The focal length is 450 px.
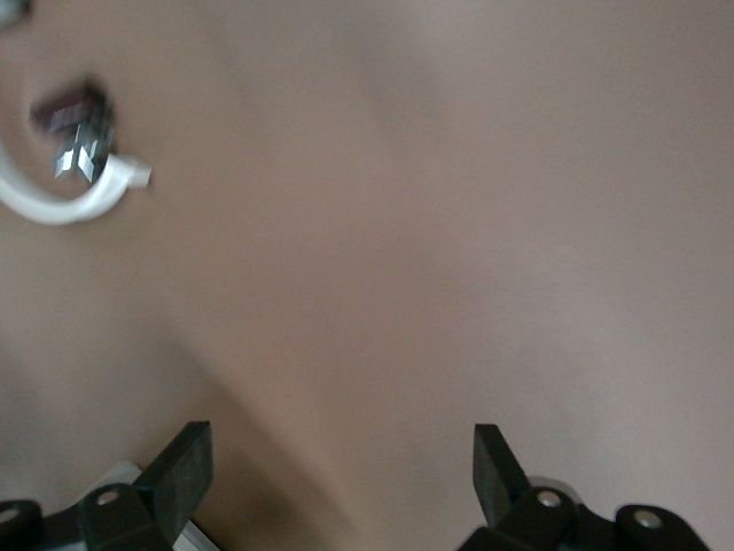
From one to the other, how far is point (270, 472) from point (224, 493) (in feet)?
0.225

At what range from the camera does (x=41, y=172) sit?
0.416m

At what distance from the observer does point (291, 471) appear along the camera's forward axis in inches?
17.85

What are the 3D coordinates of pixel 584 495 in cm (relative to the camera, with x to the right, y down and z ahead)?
(19.0, 19.1, 39.1)

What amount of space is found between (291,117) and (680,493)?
1.471 feet

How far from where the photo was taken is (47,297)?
457mm

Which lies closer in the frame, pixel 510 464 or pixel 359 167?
pixel 510 464

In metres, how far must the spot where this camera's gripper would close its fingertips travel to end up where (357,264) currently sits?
0.224

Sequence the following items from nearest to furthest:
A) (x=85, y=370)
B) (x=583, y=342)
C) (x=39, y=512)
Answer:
1. (x=39, y=512)
2. (x=583, y=342)
3. (x=85, y=370)

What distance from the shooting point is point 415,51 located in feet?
1.051

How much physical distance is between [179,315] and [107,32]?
24.9 cm

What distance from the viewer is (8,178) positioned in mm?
413

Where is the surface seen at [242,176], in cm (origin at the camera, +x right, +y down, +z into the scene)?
(-10.8, -8.8, 37.4)

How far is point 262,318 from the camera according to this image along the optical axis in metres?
0.409

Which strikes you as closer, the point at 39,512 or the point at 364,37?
the point at 39,512

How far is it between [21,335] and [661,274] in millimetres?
618

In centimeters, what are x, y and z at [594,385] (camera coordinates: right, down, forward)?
(18.3, 8.6, 36.1)

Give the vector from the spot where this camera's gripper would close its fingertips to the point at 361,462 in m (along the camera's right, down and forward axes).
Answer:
(0.002, 0.114, 0.267)

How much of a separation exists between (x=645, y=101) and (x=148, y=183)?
1.306 feet

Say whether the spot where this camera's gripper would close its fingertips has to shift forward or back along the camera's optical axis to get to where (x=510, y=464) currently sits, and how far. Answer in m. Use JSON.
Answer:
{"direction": "back", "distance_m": 0.042}

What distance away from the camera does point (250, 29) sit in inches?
13.39

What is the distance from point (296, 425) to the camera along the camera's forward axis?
0.435 metres

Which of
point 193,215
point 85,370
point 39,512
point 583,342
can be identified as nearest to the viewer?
point 39,512

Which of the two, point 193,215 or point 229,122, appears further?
point 193,215

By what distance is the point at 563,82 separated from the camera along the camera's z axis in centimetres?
30.6

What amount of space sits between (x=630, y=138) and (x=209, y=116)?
32.2cm

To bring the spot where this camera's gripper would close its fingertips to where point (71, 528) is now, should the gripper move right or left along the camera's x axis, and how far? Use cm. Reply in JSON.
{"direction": "left", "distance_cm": 5.7}
